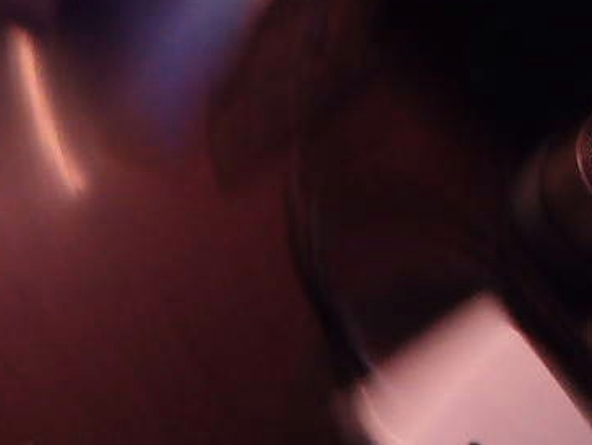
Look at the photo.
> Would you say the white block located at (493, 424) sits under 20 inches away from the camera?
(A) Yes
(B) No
A
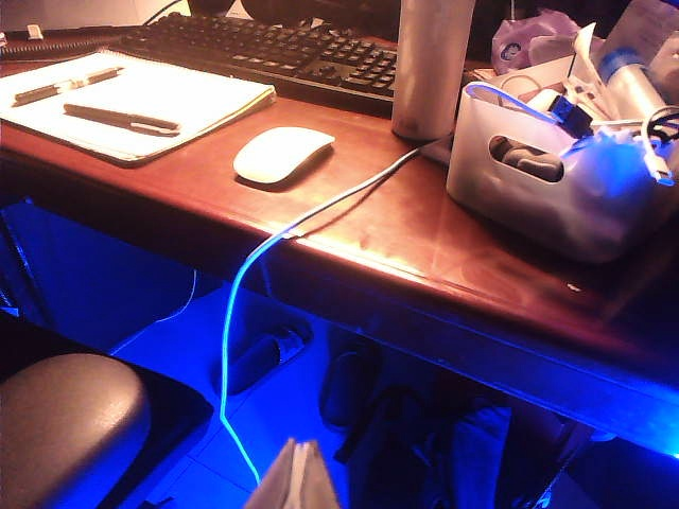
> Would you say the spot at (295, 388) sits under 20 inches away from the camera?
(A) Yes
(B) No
B
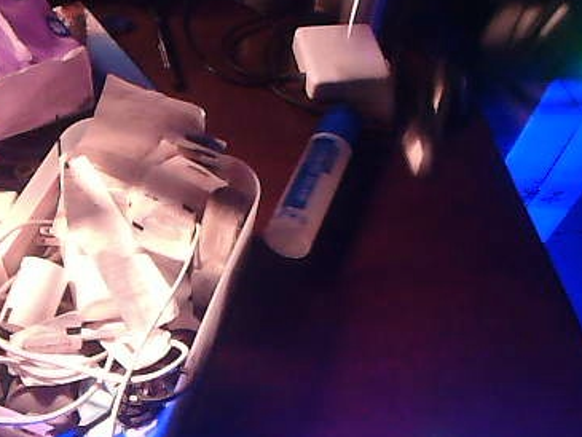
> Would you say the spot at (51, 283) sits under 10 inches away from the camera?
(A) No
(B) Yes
A
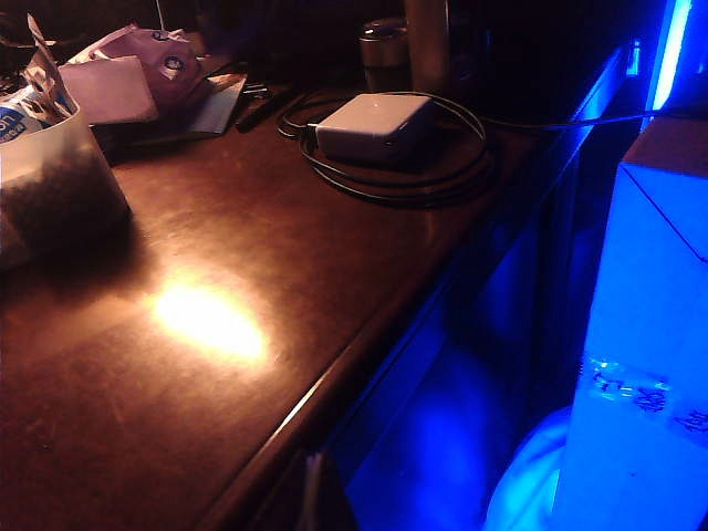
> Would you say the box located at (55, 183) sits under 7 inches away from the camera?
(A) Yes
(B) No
B
